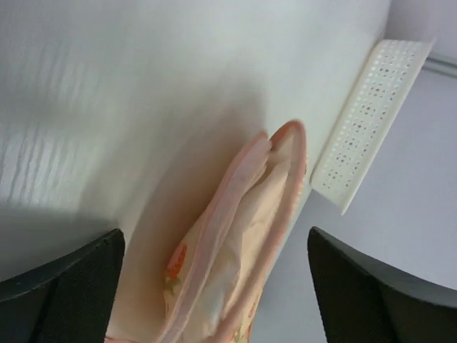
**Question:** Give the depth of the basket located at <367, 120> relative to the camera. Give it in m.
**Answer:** 0.553 m

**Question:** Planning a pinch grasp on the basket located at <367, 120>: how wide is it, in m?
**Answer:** 0.089 m

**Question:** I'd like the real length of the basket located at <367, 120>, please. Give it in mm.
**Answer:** 304 mm

